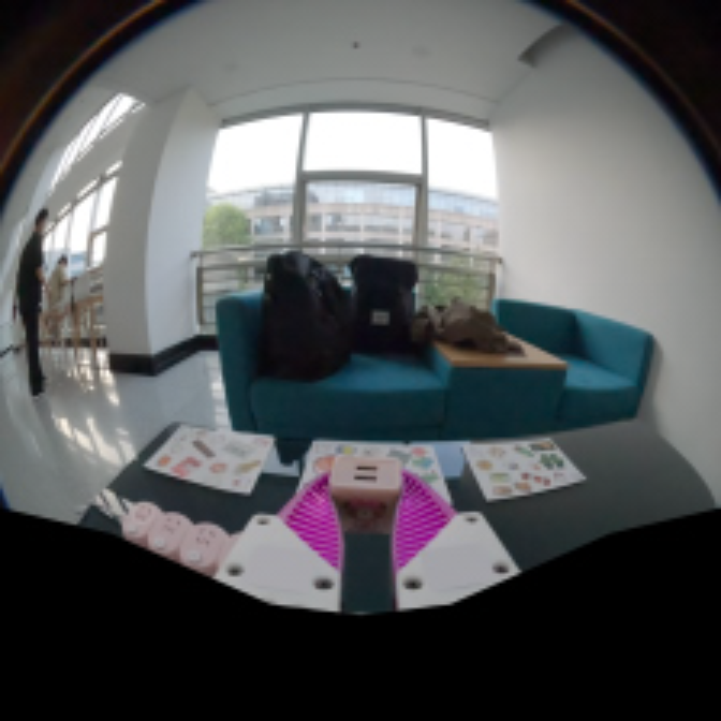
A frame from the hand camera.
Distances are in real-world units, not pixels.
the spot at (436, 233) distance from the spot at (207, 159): 9.1 feet
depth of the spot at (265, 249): 8.8 feet
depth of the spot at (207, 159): 7.3 feet
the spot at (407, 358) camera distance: 3.6 feet
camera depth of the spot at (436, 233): 8.7 feet
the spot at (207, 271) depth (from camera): 8.9 feet
